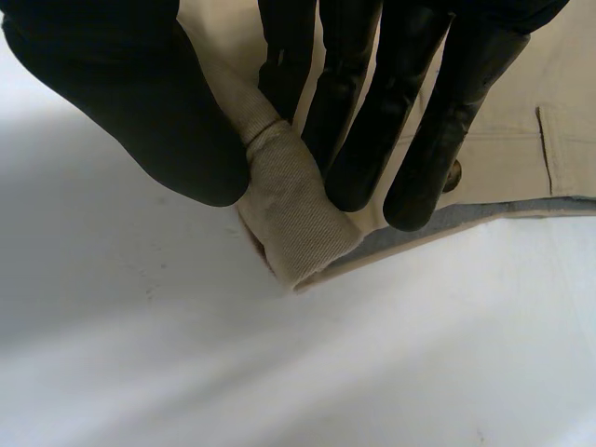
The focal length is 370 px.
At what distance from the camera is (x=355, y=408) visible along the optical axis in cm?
16.5

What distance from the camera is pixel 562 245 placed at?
236 millimetres

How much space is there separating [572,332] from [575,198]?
0.09 metres

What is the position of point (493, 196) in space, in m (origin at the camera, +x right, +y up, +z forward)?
(0.117, 0.014, 0.214)

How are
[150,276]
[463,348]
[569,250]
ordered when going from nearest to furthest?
[150,276] < [463,348] < [569,250]

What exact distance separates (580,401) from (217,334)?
0.23 m

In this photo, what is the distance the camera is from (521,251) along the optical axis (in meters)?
0.22

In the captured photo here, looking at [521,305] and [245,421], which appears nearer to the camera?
[245,421]

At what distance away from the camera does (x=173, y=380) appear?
0.453 feet

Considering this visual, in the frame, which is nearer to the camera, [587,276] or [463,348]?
[463,348]

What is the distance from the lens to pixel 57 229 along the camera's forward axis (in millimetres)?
129

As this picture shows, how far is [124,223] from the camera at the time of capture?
137 mm

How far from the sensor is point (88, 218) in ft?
0.43

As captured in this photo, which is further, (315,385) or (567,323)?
(567,323)

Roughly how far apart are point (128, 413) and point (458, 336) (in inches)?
6.29

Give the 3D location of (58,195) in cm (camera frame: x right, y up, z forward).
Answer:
(-8.5, 0.9, 13.0)

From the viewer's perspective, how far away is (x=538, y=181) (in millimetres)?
228

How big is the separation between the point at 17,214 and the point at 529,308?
0.26 m

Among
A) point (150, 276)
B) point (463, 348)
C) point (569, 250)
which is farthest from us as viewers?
point (569, 250)

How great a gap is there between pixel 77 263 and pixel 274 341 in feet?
0.27

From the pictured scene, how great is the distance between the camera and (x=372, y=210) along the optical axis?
0.18 metres

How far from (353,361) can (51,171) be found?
0.475ft

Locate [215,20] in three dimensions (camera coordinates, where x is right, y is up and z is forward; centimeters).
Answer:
(-3.5, 8.9, 16.1)
